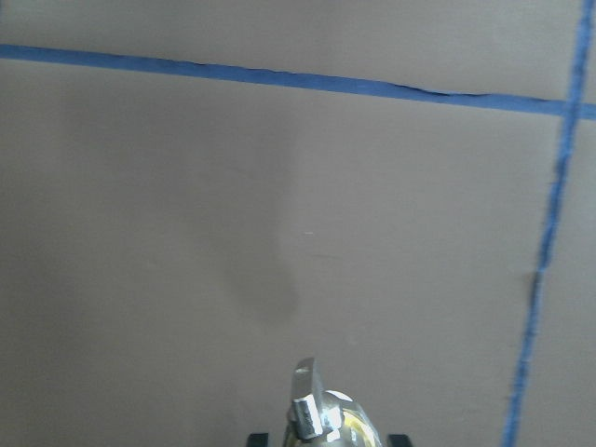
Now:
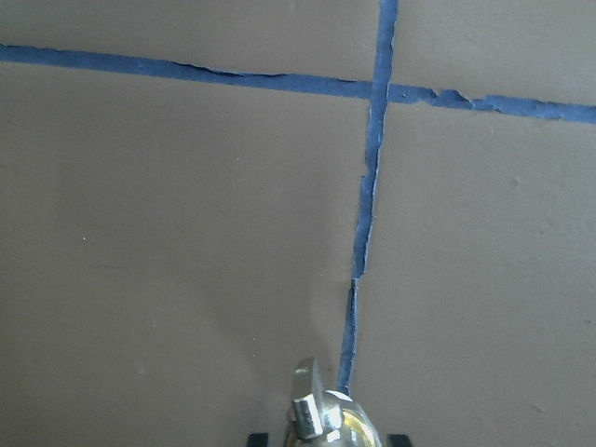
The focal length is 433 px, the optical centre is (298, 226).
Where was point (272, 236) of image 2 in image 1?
[469, 231]
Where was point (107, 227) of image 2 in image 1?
[330, 221]
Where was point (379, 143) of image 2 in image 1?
[567, 155]
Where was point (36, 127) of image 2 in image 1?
[273, 137]
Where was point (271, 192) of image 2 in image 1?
[470, 195]
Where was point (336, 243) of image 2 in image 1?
[524, 239]
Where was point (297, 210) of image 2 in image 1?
[492, 211]
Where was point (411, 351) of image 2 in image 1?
[583, 331]
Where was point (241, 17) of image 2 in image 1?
[450, 44]
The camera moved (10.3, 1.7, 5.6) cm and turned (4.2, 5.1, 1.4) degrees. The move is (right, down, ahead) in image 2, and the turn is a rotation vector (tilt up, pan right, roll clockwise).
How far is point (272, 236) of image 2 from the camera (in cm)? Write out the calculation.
Match in image 1: (469, 231)
Lens distortion: small
With the camera's turn undone = (469, 231) rotated by (-4.2, -5.1, -1.4) degrees = (427, 259)
Disparity in x = 427 - 272 = 155 px
Pixels from centre = 427 - 298 = 129 px
Depth = (focal length × move right - pixels from centre × move ahead) / disparity = (433 × 10.3 - 129 × 5.6) / 155 = (4459.9 - 722.4) / 155 = 3737.5 / 155 = 24.1 cm
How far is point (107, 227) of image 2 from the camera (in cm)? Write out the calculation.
Match in image 1: (330, 221)
Lens distortion: small
With the camera's turn undone = (330, 221) rotated by (-4.2, -5.1, -1.4) degrees = (292, 252)
Disparity in x = 292 - 107 = 185 px
Pixels from centre = 292 - 298 = -6 px
Depth = (focal length × move right - pixels from centre × move ahead) / disparity = (433 × 10.3 - (-6) × 5.6) / 185 = (4459.9 - (-33.6)) / 185 = 4493.5 / 185 = 24.3 cm
